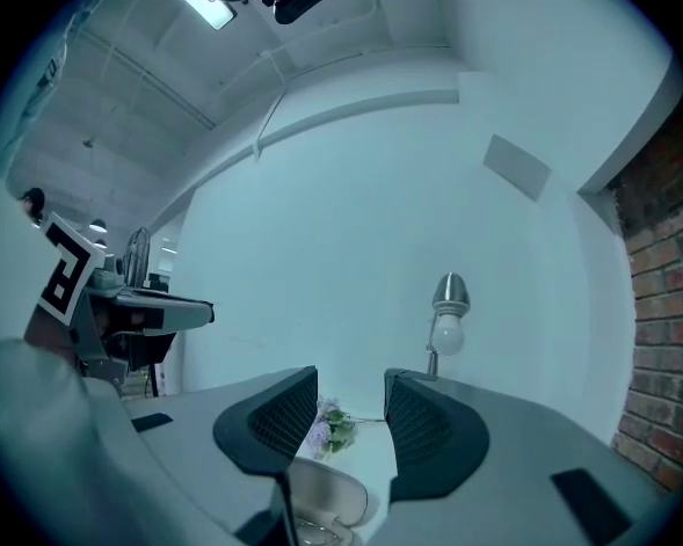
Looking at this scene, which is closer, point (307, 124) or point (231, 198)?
point (307, 124)

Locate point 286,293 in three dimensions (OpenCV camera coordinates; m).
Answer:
(-0.209, 0.079, 0.654)

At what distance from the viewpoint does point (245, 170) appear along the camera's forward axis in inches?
41.08

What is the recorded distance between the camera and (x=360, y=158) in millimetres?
684

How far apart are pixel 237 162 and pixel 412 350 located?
5.345ft

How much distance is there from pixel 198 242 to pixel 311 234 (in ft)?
3.315

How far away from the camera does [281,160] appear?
90.1 cm

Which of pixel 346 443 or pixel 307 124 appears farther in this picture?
pixel 307 124

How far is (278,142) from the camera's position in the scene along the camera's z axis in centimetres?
97.8

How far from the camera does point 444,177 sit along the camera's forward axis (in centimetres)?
52.4

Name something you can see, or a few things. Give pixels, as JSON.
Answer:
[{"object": "glasses", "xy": [311, 536]}]

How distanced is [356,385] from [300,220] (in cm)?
64.6

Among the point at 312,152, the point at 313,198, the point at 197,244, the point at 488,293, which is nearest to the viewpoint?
the point at 488,293

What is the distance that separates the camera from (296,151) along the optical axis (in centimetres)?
87.1

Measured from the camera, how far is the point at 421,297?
0.469m

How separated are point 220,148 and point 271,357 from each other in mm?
1865

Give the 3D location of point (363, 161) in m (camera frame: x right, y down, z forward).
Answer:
(0.088, -0.470, 0.672)

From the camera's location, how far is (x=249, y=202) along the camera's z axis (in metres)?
0.910
